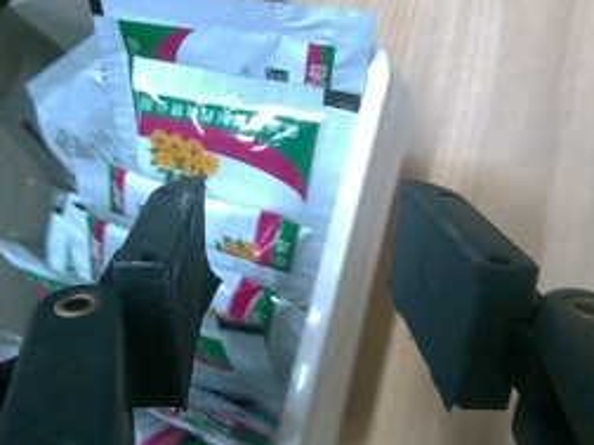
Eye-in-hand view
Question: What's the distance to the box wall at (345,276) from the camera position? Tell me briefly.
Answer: Somewhere near 0.124 m.

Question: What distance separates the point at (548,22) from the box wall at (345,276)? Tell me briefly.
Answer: It comes to 0.114 m.

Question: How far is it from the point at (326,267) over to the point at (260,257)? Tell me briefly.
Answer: ~0.026 m

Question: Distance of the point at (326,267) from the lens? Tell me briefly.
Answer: It's roughly 0.124 m from the lens.

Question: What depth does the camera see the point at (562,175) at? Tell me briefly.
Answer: Roughly 0.154 m.

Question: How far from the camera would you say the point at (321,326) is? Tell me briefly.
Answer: I'd say 0.121 m.

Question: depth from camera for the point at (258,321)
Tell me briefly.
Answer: Its depth is about 0.133 m.

